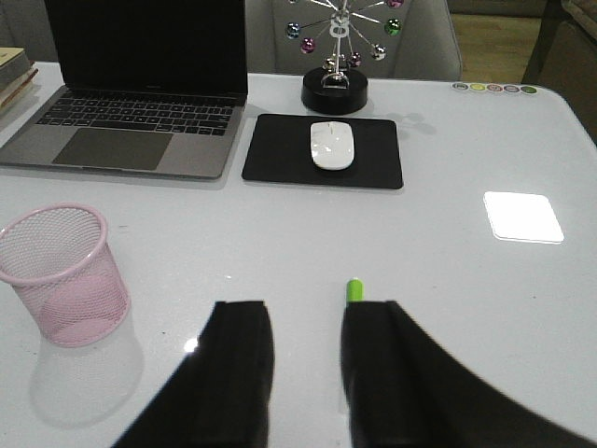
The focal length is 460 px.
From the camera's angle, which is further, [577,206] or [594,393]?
[577,206]

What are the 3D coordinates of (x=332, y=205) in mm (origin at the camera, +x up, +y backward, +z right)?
(9, -558, 45)

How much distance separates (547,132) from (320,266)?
42.7 cm

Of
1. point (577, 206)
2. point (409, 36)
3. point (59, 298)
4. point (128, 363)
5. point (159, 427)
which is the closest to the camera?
point (159, 427)

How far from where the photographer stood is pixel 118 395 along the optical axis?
386mm

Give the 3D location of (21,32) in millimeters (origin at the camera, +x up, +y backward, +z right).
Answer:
(409, -1047, -619)

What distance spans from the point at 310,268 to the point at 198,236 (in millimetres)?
134

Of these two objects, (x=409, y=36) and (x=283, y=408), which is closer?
(x=283, y=408)

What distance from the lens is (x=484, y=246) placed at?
511 millimetres

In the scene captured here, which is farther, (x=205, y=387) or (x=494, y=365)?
(x=494, y=365)

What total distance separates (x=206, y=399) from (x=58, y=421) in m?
0.368

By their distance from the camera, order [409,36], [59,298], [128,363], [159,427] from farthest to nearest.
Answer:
[409,36]
[128,363]
[59,298]
[159,427]

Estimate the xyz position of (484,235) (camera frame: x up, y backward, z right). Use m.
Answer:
(-0.025, -0.524, 0.214)

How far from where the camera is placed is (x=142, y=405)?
14.97 inches

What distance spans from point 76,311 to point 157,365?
8.2cm

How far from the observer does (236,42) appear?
0.689 meters

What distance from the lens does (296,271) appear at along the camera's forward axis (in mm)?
483

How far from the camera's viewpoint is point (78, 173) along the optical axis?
598mm

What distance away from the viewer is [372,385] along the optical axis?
8.3 centimetres

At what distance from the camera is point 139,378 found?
1.301ft

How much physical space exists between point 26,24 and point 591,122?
141.3cm

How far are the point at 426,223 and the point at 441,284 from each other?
0.089 metres

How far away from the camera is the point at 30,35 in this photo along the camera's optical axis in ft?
3.457
